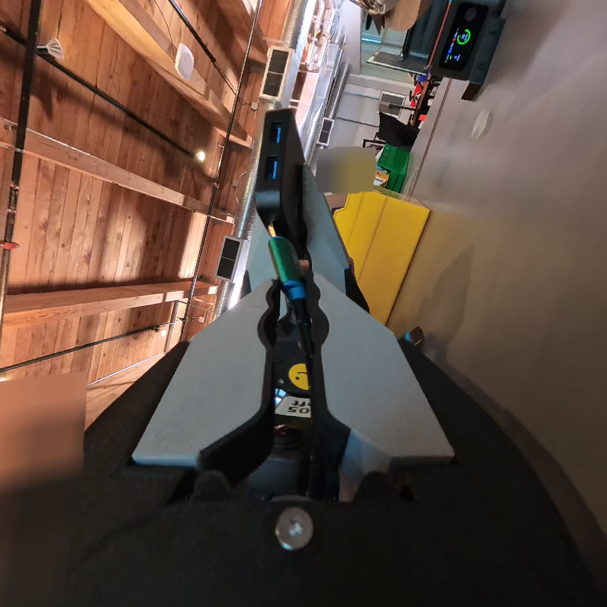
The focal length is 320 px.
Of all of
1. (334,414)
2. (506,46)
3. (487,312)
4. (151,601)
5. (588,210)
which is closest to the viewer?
(151,601)

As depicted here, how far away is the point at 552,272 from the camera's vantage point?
103 millimetres

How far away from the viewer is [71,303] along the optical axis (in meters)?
2.768

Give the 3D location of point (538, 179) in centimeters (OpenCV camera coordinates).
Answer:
(9.4, -5.0, 13.3)

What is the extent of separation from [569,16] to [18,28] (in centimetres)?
332.4

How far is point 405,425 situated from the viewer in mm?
71

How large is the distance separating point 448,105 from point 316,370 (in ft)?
2.013

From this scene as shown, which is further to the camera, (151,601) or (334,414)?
(334,414)

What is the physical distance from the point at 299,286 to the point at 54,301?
10.945 ft

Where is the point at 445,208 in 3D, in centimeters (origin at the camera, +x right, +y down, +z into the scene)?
(12.8, -8.5, 29.6)

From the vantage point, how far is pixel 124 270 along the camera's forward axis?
12.453ft

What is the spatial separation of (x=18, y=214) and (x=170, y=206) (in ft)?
6.469

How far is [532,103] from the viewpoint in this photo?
0.554 ft

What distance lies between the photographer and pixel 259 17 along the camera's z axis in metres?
4.939

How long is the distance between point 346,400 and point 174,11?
185.79 inches

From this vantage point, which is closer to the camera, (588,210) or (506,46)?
(588,210)

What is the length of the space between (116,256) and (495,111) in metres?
4.089

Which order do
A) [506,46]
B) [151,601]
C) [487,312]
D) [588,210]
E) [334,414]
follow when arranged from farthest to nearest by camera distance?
[506,46]
[487,312]
[588,210]
[334,414]
[151,601]

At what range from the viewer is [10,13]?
6.764 ft

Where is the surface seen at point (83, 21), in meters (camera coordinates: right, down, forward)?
(-1.749, -2.225, 2.516)

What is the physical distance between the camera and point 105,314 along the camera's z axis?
3.707 meters

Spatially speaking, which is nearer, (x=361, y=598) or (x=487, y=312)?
(x=361, y=598)

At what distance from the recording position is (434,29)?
0.406 m
